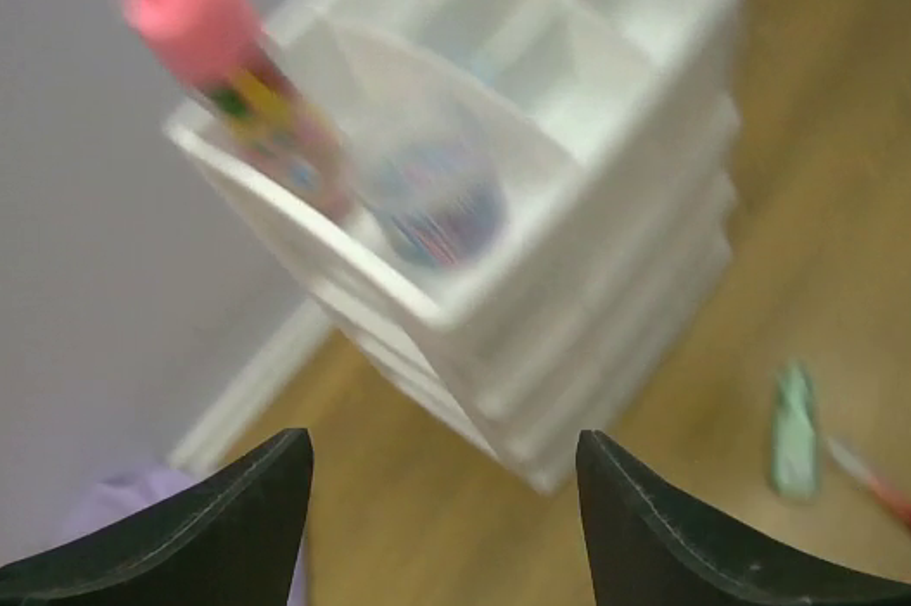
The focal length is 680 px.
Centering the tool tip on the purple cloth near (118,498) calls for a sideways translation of 25.7 centimetres to the left.
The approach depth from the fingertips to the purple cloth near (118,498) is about 16.2 centimetres.
